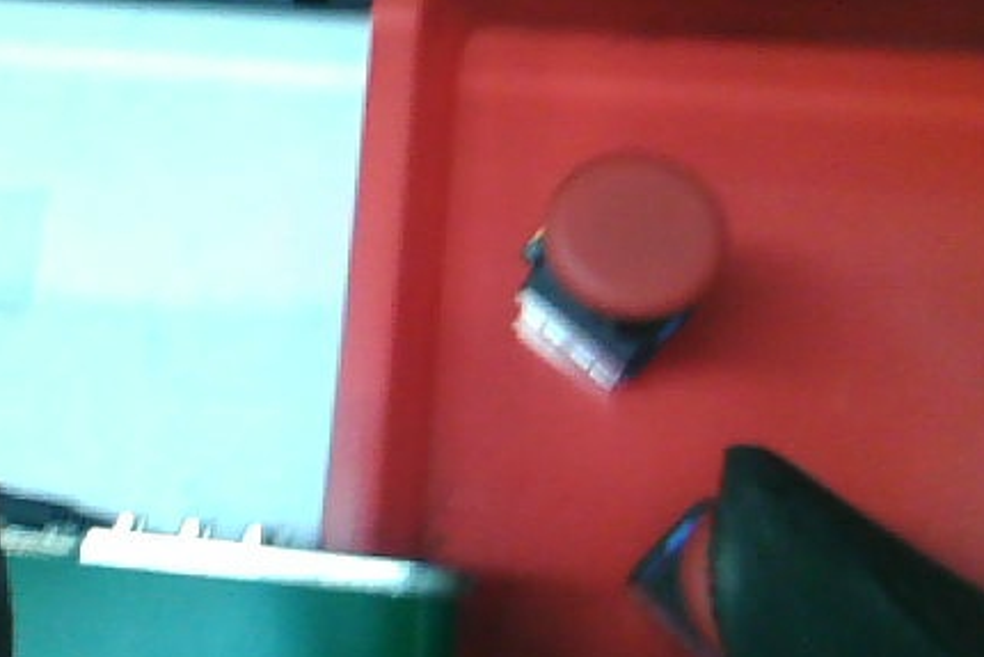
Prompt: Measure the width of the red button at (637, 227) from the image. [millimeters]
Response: Approx. 37 mm.

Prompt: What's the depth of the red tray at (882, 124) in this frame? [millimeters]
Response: Approx. 321 mm.

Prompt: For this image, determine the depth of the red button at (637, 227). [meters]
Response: Approx. 0.241 m.

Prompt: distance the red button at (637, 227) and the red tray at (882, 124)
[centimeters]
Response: Approx. 12.3 cm.

